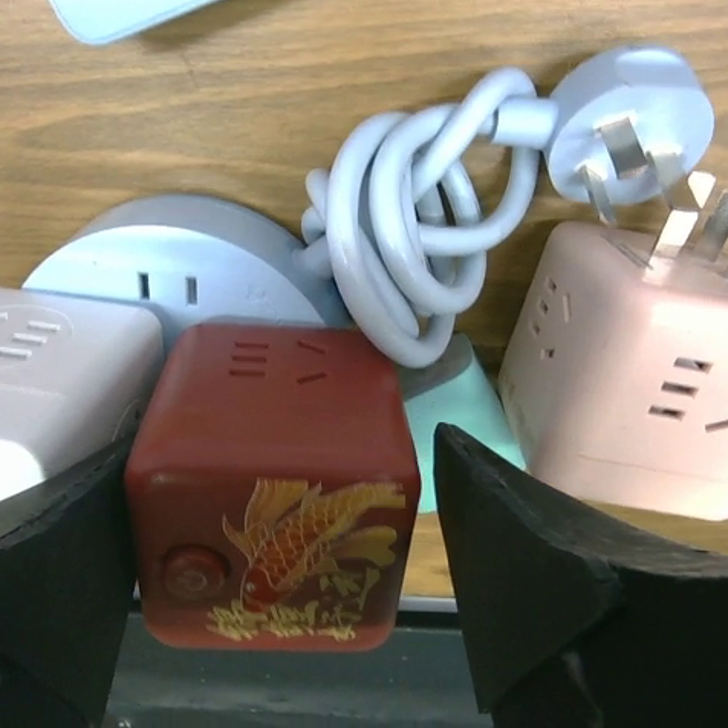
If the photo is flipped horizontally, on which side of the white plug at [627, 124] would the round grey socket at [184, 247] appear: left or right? Right
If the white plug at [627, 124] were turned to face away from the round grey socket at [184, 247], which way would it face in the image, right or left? Right
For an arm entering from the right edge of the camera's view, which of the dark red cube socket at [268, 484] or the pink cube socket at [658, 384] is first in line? The pink cube socket
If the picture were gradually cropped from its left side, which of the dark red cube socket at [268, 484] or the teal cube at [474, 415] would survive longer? The teal cube
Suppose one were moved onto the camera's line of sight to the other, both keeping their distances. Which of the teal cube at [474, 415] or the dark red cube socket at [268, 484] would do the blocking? The dark red cube socket
